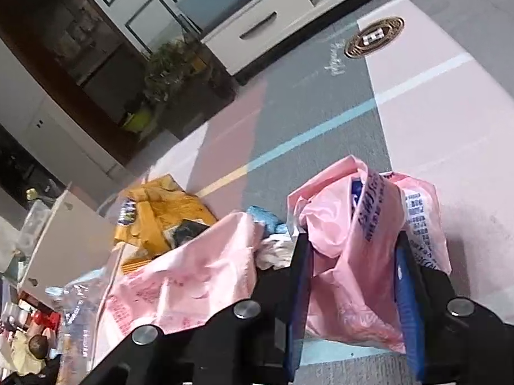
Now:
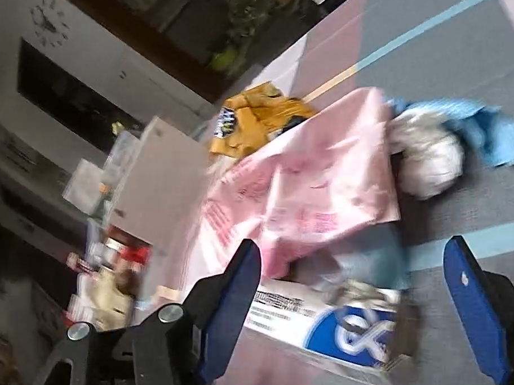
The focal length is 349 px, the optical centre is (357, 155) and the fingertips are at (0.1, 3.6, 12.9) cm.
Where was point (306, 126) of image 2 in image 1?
[187, 248]
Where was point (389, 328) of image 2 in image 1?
out of view
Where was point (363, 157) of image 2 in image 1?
[232, 279]
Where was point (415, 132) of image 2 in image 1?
[281, 252]
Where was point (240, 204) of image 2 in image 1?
[137, 303]
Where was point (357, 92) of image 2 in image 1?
[231, 217]
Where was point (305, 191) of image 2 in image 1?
[188, 302]
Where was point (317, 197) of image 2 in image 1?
[198, 307]
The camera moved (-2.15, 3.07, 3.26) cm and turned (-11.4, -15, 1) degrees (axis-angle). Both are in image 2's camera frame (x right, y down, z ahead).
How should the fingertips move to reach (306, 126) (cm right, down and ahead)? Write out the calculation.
Same point in image 1: (187, 248)
Lens distortion: too large to triangulate
Estimated depth ≈ 17.1 cm
Right of the camera = (x − centre x) × depth / focal length = (306 − 357) × 17.1 / 349 = -2.5 cm
Down from the camera = (y − centre y) × depth / focal length = (126 − 155) × 17.1 / 349 = -1.4 cm
From the fingertips = (right, down, depth) − fingertips = (-2.5, -1.4, 17.1) − (0.1, 3.6, 12.9) = (-2.6, -5.0, 4.2) cm
Between the fingers? no
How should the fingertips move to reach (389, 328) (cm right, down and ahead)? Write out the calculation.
Same point in image 1: out of view, so can't triangulate
Estimated depth ≈ 14.8 cm
Right of the camera ≈ 1.5 cm
Down from the camera ≈ 8.1 cm
From the fingertips = (right, down, depth) − fingertips = (1.5, 8.1, 14.8) − (0.1, 3.6, 12.9) = (1.4, 4.5, 1.9) cm
Between the fingers? no
